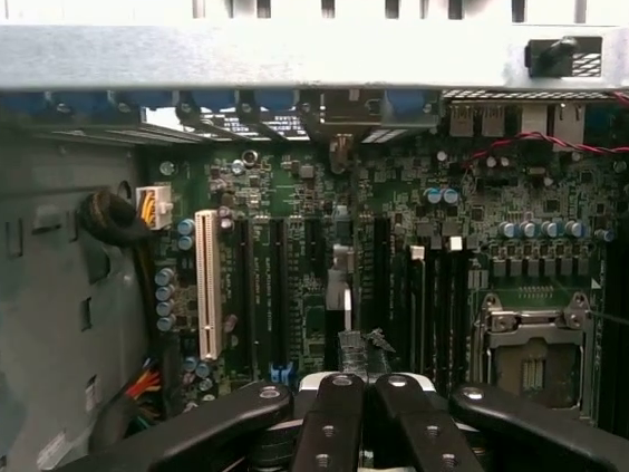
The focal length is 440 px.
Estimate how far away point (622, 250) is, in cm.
26.6
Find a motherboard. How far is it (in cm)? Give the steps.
Location: (455, 238)
Edges: (155, 262), (602, 262)
Apparent size = 602 - 155 = 447 px
Actual size ≈ 27.2 cm
Distance = focal length · actual size / apparent size = 440 · 27.2 / 447 = 26.8 cm
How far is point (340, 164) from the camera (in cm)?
25.5
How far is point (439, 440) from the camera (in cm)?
8.0
